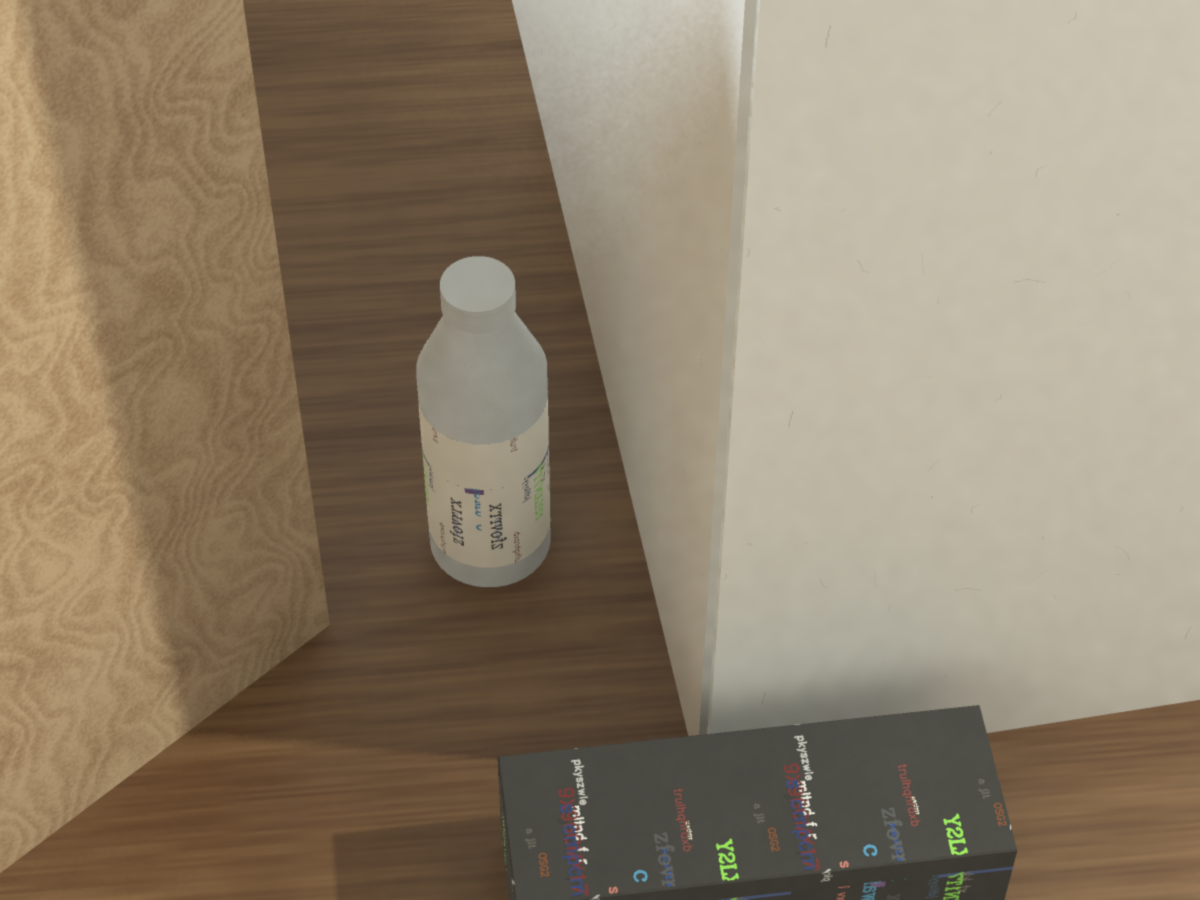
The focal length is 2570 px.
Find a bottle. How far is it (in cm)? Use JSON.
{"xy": [484, 430], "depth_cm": 105.5}
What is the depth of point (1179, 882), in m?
1.051
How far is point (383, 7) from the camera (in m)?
1.378
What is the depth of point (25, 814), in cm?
104.0
